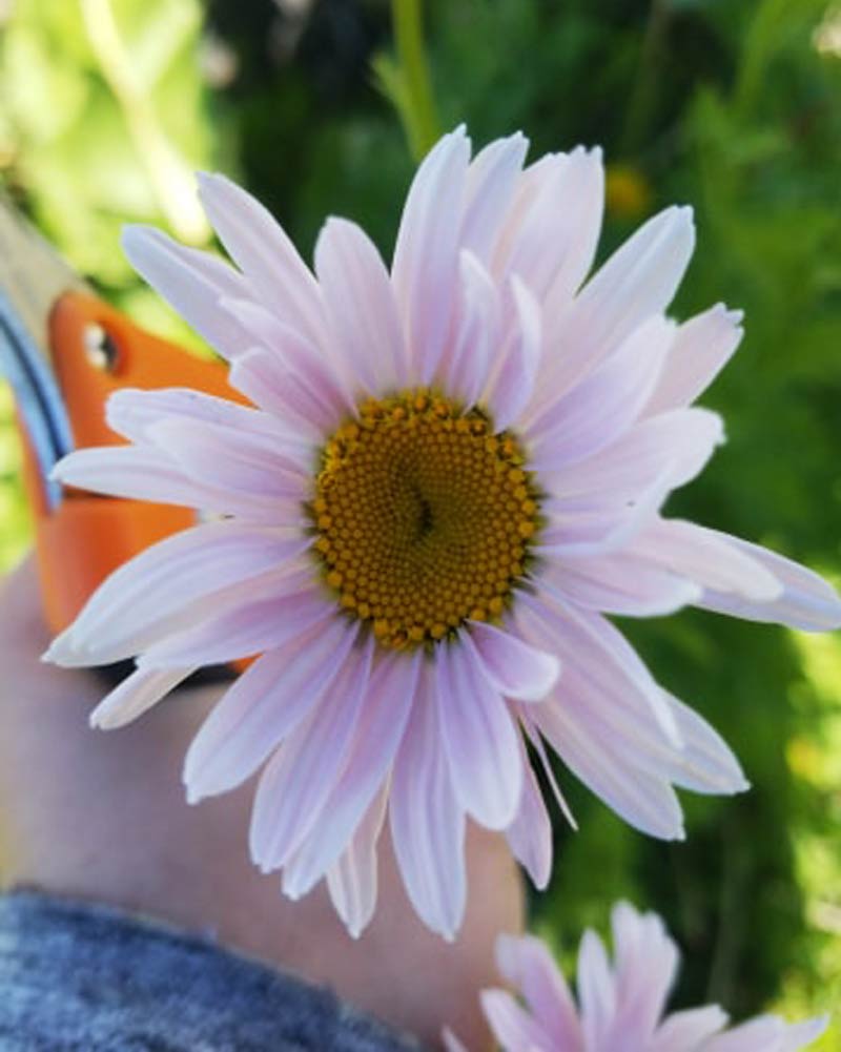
**Question:** How long is the pink-tinged petal at (x=430, y=819) in actual size, in centimetres? Tell me briefly.
**Answer:** I make the pink-tinged petal at (x=430, y=819) about 2.1 centimetres.

**Question:** To pick up the flower disc florets, how wide is it across, in centimetres? Tell me briefly.
**Answer:** Probably around 1.8 centimetres.

**Question:** Tell me the distance from the viewpoint to the pink-tinged petal at (x=430, y=819). Report lengths in centimetres. Tell me briefly.
**Answer:** It's roughly 15.3 centimetres from the lens.

**Question:** Give the depth of the flower disc florets relative to the camera. Report lengths in centimetres. Tell me briefly.
**Answer:** I'd say 16.4 centimetres.

